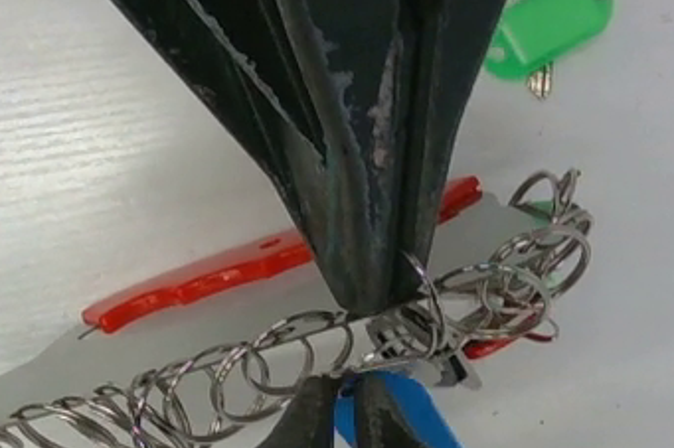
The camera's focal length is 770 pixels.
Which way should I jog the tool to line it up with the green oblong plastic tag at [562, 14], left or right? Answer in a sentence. In the photo, the green oblong plastic tag at [562, 14] is found to the right of the gripper.
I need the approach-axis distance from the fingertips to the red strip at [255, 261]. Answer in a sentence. Along where the gripper points, the separation between its tips and the red strip at [255, 261] is 7 centimetres.
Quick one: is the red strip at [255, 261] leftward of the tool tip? Yes.
